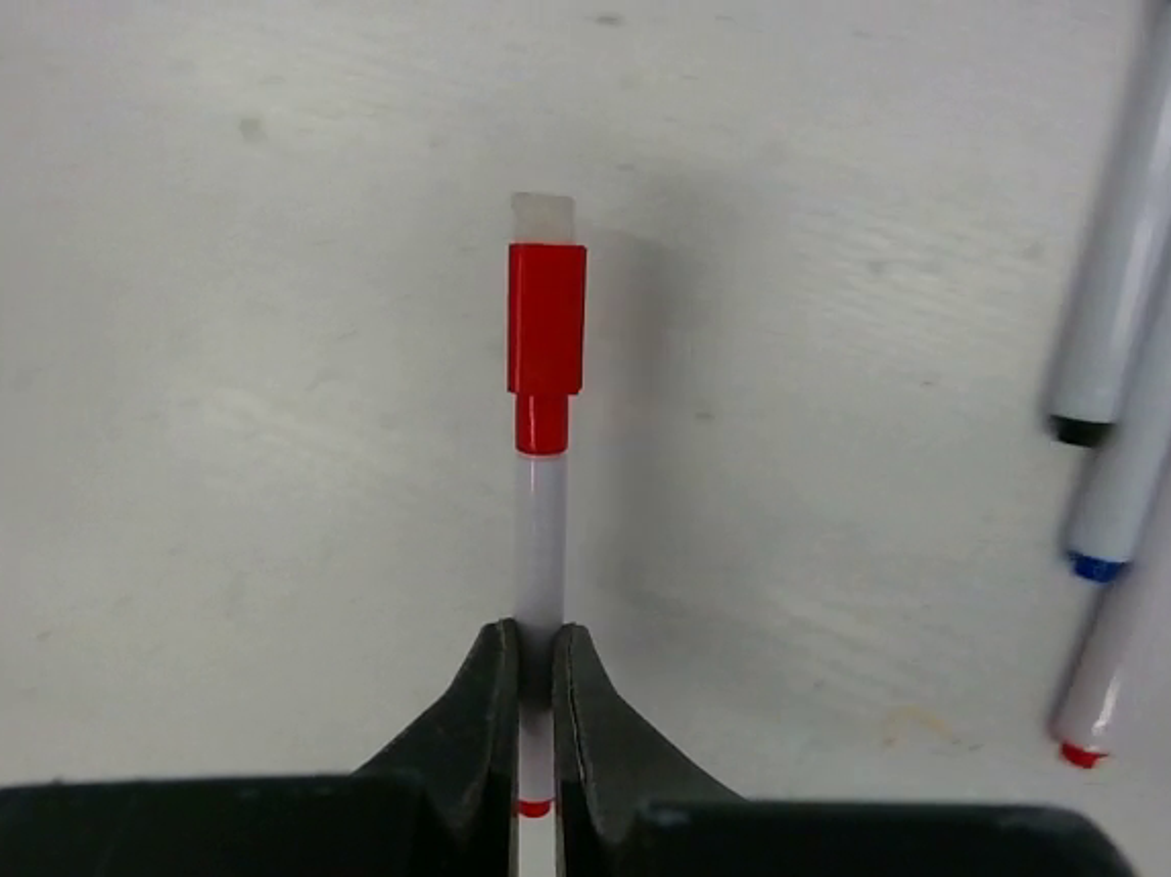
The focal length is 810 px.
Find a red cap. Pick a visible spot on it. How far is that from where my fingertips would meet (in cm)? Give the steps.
Where the fingertips would meet: at (536, 600), depth ≈ 14.9 cm
Red cap: at (548, 274), depth ≈ 12.0 cm
Forward = object depth - fingertip depth = 12.0 - 14.9 = -2.9 cm
Right of the fingertips ≈ 0.2 cm
Down from the fingertips ≈ -5.2 cm
Straight-line distance = sqrt(forward^2 + right^2 + down^2) = sqrt((-2.9)^2 + 0.2^2 + (-5.2)^2) = 6.0 cm
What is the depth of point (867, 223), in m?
0.142
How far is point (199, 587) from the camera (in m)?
0.187
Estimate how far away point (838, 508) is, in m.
0.157
